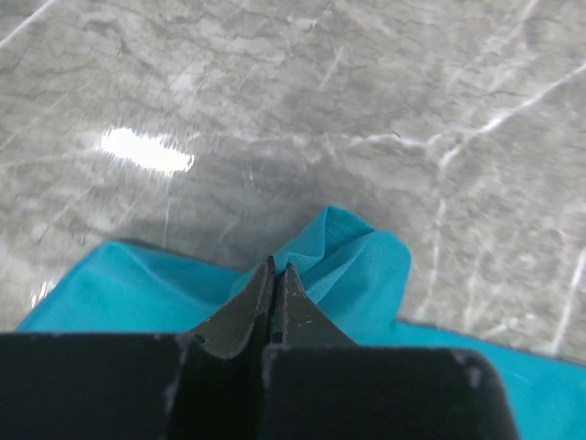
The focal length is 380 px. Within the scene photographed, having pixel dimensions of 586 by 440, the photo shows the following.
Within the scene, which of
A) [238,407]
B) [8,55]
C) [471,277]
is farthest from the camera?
[471,277]

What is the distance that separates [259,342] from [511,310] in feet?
0.850

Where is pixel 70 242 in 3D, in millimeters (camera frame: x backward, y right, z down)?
(-200, -117, 12)

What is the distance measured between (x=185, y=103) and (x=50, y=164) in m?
0.076

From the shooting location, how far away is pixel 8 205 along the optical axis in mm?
192

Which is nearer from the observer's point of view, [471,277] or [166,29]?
[166,29]

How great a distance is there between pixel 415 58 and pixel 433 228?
0.355 ft

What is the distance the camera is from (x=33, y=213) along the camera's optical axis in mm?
195

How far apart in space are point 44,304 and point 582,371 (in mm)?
374

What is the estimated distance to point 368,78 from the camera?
0.230 meters

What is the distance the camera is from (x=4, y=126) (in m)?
0.188

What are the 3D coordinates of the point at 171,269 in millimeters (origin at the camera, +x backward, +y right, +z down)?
(-209, -67, 27)

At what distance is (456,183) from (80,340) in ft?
0.834

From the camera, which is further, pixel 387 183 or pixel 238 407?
pixel 387 183

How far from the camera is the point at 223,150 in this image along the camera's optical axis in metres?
0.214

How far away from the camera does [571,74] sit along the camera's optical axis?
26.4 centimetres

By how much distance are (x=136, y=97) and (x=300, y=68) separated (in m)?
0.091

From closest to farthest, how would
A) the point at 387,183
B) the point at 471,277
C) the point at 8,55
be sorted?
1. the point at 8,55
2. the point at 387,183
3. the point at 471,277

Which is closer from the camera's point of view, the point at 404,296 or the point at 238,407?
the point at 238,407

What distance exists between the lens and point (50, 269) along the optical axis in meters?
0.199

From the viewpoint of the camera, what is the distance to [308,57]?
220 mm

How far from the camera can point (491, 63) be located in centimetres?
24.8

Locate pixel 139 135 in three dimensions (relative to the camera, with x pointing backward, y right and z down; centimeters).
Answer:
(-20.3, -8.1, -4.5)
